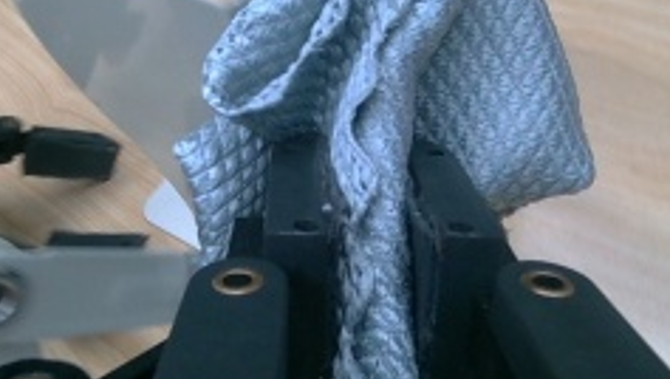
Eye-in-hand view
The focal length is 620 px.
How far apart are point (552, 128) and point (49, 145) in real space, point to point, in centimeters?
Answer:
21.9 centimeters.
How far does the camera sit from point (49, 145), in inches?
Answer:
10.2 inches.
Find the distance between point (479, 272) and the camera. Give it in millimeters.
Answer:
80 millimeters.
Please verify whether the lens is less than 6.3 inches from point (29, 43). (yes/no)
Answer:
No.
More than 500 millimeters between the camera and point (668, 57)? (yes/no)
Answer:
No.
